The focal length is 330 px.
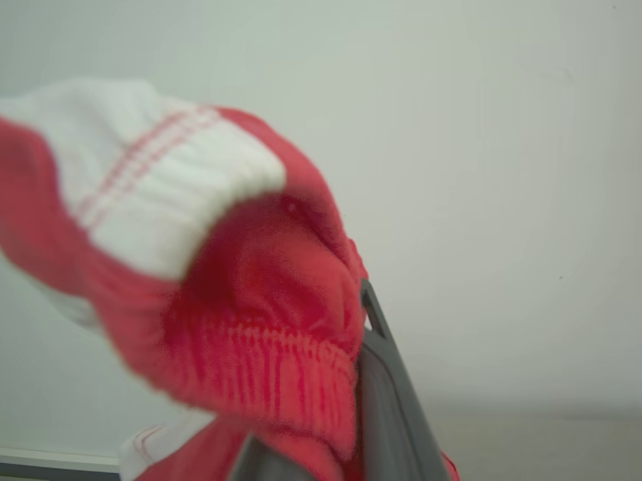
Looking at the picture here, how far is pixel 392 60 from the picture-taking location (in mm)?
411

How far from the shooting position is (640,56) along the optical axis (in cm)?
38.8

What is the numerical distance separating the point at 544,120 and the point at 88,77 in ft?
1.915

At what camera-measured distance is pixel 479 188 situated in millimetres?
440

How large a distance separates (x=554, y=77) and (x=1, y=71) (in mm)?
705

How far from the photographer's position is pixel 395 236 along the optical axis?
46.1 centimetres

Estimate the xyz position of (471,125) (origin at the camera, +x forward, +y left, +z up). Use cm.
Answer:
(42.2, -19.6, 15.1)

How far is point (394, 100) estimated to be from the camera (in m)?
0.421

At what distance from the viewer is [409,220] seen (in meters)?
0.455

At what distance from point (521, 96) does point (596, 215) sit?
0.207m

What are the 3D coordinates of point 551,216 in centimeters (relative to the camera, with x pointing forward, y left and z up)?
(44.2, -33.0, 3.5)

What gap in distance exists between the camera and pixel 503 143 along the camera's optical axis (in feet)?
1.392

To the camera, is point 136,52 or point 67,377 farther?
point 67,377

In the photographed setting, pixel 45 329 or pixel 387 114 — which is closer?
pixel 387 114

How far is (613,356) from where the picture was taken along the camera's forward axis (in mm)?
487

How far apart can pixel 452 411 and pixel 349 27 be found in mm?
599

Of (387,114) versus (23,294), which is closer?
(387,114)

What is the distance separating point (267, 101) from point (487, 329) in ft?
1.509

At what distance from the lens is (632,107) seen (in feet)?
1.321

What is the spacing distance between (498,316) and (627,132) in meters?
0.312

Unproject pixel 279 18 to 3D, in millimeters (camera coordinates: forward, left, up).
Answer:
(408, 49, 264)
